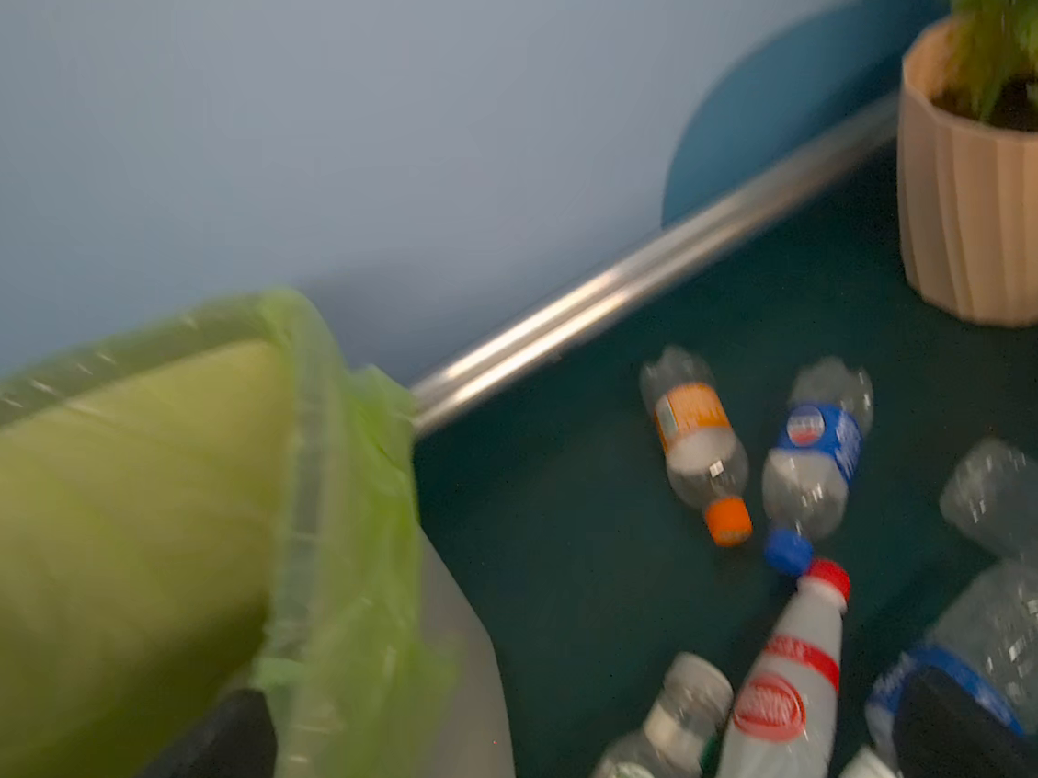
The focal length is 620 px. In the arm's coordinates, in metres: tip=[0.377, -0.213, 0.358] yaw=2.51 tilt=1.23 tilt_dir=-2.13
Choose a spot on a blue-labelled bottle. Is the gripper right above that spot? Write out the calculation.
Blue-labelled bottle: pixel (993, 643)
Spot straight below the gripper: below the picture
Offset right in the picture ≈ 0.182 m
Offset up in the picture ≈ 0.098 m
Picture right, in the arm's axes = (cos(yaw), sin(yaw)) = (cos(2.51), sin(2.51)) = (-0.807, 0.590)
Picture up, in the arm's axes = (-sin(yaw), cos(yaw)) = (-0.590, -0.807)
Move = offset right * picture right + offset up * picture up = 0.182 * (-0.807, 0.590) + 0.098 * (-0.590, -0.807) = (-0.205, 0.028) m
Goal = tip + move = (0.377, -0.213) + (-0.205, 0.028) = (0.172, -0.185) m
Length of the move = sqrt((-0.205)^2 + 0.028^2) = 0.207 m
Lined up (within 0.02 m)? 0.207 >= 0.02, so no
